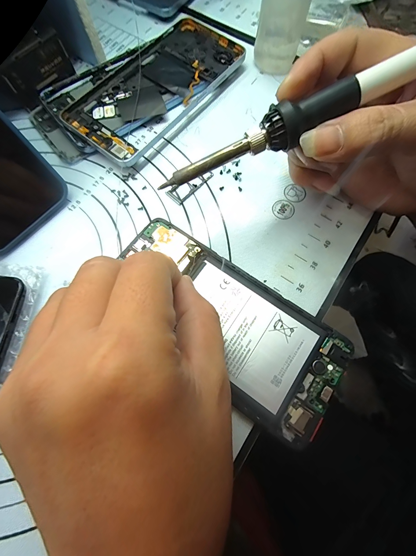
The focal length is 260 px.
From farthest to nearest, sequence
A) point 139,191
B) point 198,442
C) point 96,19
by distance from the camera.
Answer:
point 96,19 → point 139,191 → point 198,442

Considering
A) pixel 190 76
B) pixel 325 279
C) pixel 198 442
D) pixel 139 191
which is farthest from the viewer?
pixel 190 76

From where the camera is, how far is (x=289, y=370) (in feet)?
0.496

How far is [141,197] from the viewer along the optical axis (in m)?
0.198

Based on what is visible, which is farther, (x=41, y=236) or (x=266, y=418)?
(x=41, y=236)

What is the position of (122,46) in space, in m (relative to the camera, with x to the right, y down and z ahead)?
(-0.085, -0.227, 0.251)

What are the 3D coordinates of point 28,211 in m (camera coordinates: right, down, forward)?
(-0.178, -0.066, 0.253)

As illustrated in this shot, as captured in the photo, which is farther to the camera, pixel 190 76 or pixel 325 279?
pixel 190 76

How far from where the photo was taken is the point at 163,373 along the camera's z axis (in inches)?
2.89

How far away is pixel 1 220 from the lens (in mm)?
246

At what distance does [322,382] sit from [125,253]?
0.493 ft

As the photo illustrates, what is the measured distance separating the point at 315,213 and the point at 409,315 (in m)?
0.340

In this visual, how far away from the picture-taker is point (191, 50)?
0.234 meters

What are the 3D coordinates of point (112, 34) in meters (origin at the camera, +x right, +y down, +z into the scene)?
(-0.096, -0.244, 0.257)

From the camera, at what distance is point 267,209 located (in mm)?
195

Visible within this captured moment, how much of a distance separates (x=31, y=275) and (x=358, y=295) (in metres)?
0.481

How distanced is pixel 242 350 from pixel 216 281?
4.6cm

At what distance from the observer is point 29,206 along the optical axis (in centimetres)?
25.2

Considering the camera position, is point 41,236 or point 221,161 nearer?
point 221,161

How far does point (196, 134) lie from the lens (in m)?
0.218

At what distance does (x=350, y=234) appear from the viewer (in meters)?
0.187

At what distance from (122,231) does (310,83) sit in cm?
14.5

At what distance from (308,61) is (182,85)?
0.139 meters
